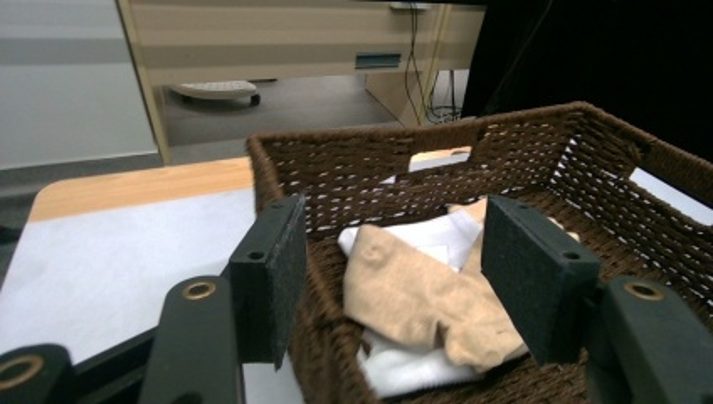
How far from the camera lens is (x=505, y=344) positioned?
0.854ft

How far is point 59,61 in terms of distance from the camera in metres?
1.142

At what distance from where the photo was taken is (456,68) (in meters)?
1.750

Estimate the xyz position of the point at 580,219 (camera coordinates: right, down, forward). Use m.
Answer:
(0.266, 0.021, 0.432)

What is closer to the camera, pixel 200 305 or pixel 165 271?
pixel 200 305

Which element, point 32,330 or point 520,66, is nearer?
point 32,330

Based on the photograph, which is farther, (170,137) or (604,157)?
(170,137)

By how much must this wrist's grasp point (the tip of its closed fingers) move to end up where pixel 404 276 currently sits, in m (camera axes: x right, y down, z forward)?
(0.029, 0.053, 0.182)

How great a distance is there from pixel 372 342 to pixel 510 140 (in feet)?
0.869

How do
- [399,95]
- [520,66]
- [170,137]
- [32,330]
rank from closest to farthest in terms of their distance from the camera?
[32,330], [520,66], [170,137], [399,95]

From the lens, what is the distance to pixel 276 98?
2043 mm

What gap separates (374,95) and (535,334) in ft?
7.292

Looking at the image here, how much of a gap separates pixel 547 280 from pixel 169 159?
159.6cm

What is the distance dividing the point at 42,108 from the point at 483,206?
4.806 feet

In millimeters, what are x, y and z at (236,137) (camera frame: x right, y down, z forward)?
(-558, -301, 1685)

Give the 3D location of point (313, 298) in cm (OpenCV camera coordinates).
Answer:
(-2.2, 4.9, 18.4)

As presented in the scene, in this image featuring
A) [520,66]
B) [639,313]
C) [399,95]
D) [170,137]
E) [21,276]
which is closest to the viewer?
[639,313]

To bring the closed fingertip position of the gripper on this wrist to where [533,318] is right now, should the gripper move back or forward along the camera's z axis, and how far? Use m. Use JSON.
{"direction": "back", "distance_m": 0.036}

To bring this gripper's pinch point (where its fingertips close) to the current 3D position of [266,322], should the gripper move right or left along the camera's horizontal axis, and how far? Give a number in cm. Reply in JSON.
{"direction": "left", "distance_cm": 2.8}

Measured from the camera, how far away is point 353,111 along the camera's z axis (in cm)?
201.4

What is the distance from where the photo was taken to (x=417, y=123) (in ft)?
6.052

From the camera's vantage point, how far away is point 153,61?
126.0 cm

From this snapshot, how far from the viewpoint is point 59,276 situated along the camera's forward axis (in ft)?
1.012

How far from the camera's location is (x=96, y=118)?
4.217 ft

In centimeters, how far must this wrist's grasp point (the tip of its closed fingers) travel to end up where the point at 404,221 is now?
28.8

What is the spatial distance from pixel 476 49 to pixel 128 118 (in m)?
1.430

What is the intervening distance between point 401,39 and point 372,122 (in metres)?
0.488
